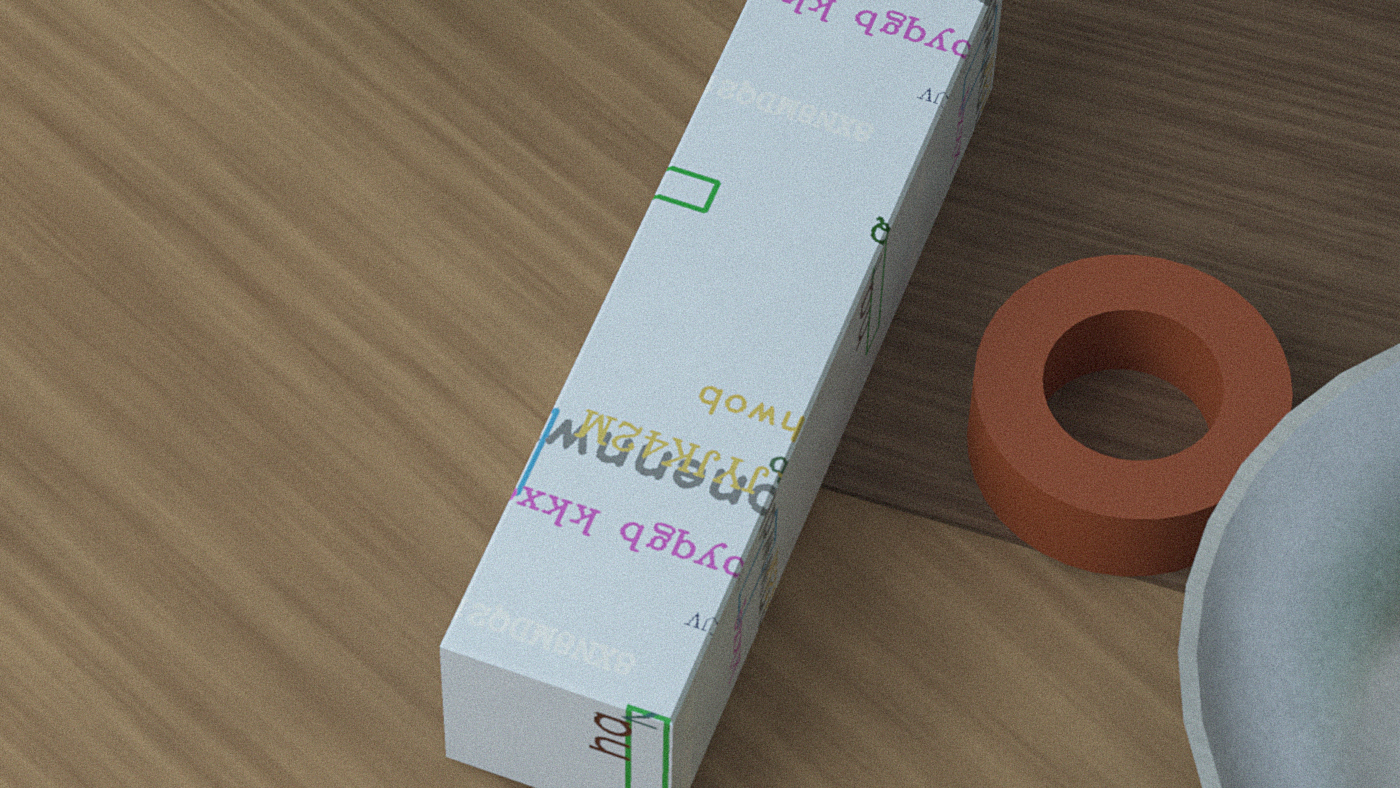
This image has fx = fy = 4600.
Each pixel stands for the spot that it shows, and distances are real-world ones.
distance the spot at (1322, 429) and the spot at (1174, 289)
5.3 centimeters

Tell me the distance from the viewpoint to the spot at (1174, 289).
82.2 centimeters

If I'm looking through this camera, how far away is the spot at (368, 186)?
85.7 centimeters

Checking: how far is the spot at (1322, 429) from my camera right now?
77.9 centimeters

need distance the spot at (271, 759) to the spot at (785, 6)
16.5 centimeters

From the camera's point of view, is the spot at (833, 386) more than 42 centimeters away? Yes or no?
Yes

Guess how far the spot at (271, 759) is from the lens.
78.9 centimeters

